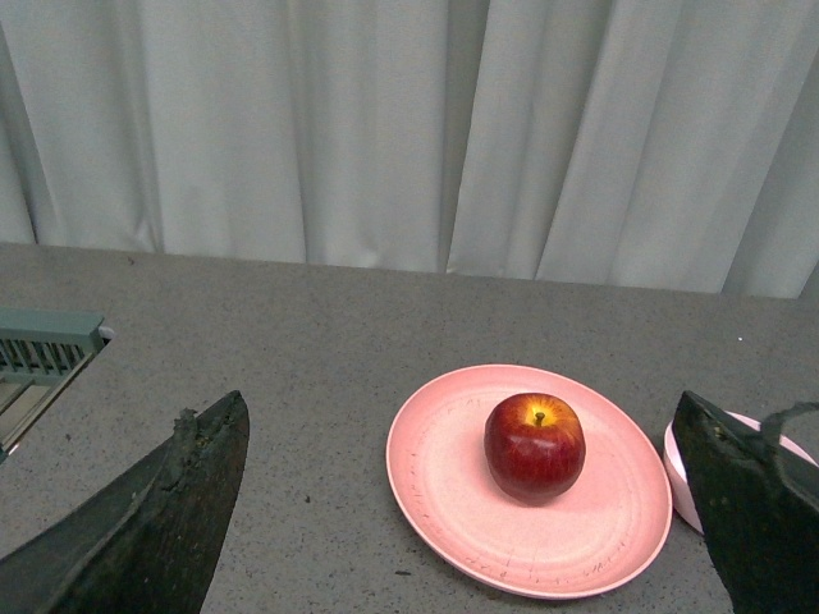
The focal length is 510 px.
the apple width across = 7.4 centimeters
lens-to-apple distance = 36.9 centimeters
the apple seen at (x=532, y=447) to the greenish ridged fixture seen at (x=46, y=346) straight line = 55.2 centimeters
